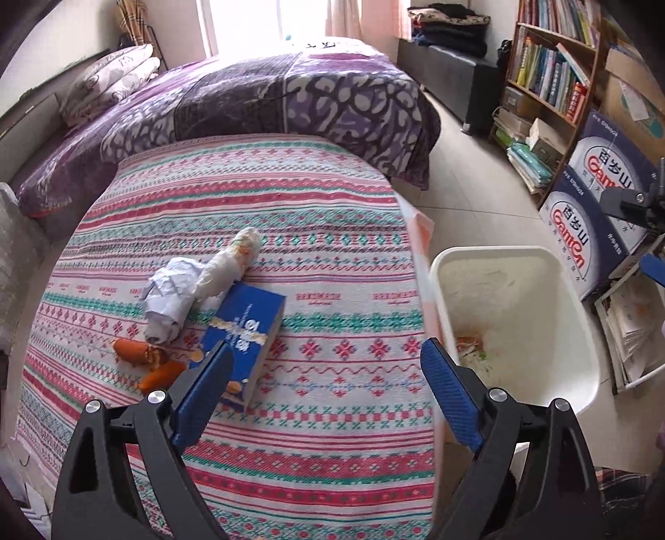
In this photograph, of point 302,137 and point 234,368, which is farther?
point 302,137

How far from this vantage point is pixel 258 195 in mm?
312

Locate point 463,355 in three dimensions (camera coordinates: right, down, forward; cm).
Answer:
(23.8, 14.2, 38.9)

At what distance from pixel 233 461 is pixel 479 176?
1.028 meters

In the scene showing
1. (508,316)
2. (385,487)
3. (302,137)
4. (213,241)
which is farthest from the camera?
(302,137)

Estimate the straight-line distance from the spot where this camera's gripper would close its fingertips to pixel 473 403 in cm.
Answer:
8.0

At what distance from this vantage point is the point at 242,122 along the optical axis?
0.441 m

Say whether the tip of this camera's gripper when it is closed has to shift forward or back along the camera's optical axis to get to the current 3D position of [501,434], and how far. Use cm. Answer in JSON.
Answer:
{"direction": "back", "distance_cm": 8.1}

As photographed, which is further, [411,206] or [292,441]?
[411,206]

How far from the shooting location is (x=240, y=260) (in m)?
0.226

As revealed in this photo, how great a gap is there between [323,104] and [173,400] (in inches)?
20.39

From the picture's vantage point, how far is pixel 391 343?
0.679ft

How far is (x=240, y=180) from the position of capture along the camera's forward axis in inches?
12.84

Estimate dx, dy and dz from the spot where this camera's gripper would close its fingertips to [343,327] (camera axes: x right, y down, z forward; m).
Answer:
(0.014, 0.011, 0.087)

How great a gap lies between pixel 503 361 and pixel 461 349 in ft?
0.313

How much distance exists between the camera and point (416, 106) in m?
0.421

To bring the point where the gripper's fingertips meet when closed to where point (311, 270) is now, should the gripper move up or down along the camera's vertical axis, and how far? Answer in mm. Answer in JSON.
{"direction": "up", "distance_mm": 39}

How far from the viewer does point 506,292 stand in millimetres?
330

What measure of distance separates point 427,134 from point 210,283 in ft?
1.732

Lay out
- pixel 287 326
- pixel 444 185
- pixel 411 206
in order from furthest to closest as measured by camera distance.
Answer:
1. pixel 444 185
2. pixel 411 206
3. pixel 287 326

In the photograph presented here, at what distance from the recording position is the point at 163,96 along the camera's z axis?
47.9cm

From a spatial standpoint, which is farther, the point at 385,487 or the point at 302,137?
the point at 302,137

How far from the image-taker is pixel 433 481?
0.137 m

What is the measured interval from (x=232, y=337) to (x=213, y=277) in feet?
0.179

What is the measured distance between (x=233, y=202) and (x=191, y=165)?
15.6cm

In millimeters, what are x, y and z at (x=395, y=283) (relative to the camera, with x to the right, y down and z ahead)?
(64, 8, 237)

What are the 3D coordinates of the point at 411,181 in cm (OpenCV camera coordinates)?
(18.2, -20.3, 51.1)
